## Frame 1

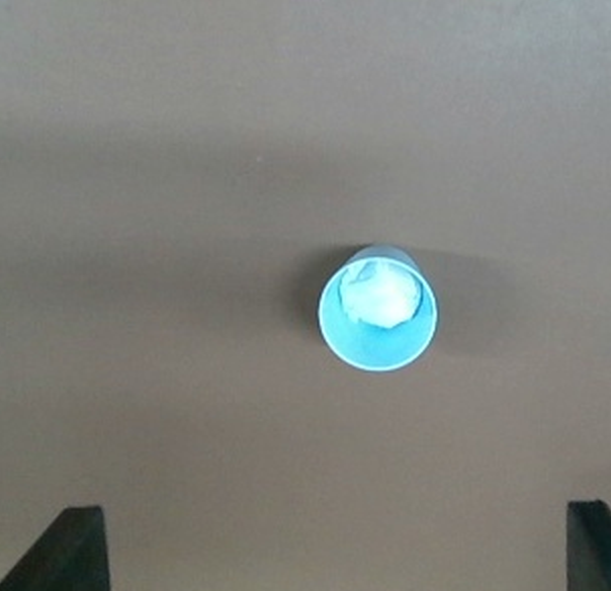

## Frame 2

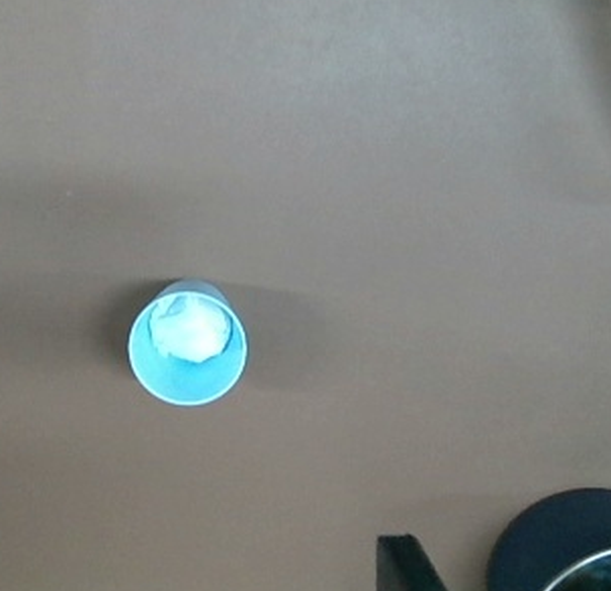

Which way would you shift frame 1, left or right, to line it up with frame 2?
left
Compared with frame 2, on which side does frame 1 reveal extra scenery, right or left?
left
